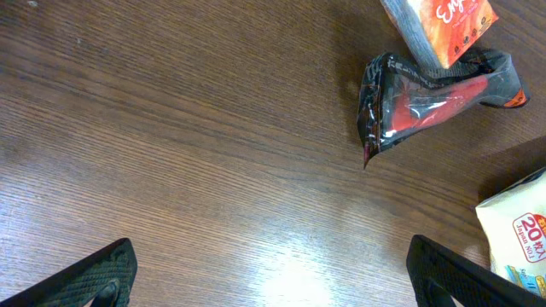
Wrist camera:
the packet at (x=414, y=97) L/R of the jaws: right
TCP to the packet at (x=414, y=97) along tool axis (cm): 11.1
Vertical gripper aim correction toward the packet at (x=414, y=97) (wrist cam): up
